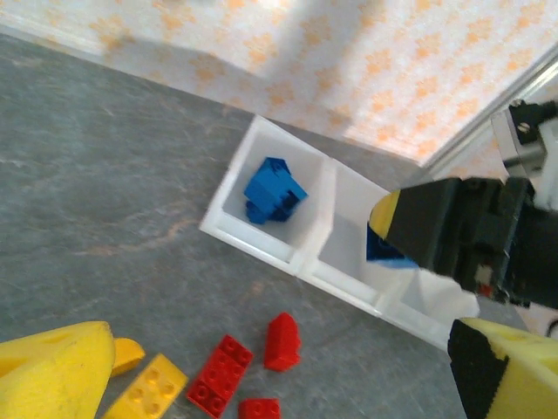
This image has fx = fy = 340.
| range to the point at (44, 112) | 39.2 cm |
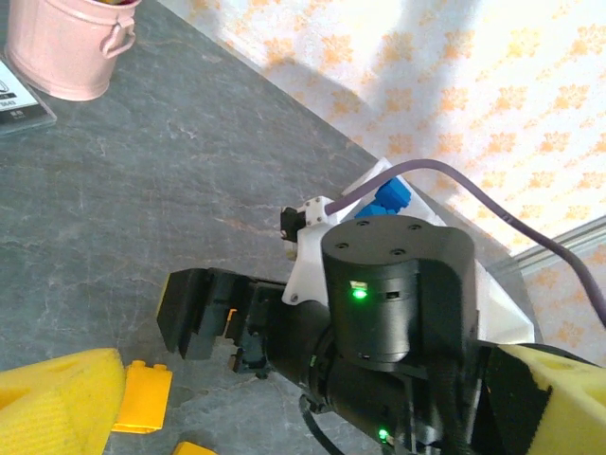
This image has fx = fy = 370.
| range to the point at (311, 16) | 56.5 cm |
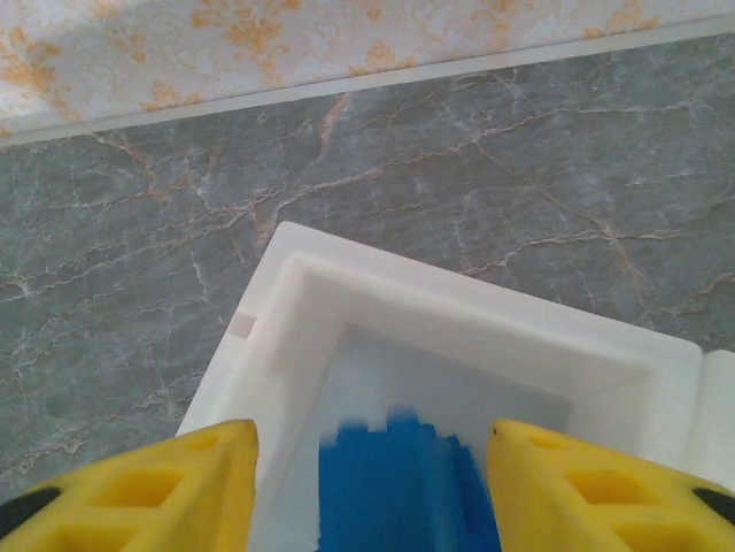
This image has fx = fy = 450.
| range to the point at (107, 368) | 21.8 cm |
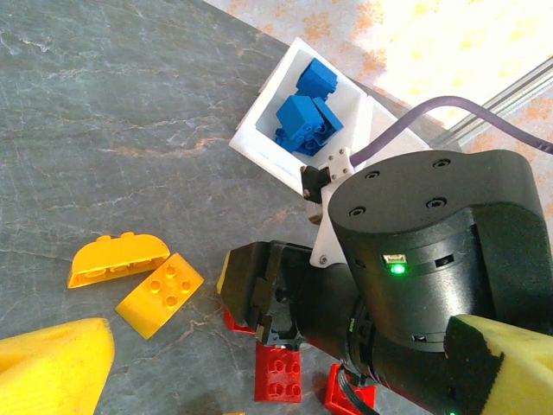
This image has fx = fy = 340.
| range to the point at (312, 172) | 23.8 cm |
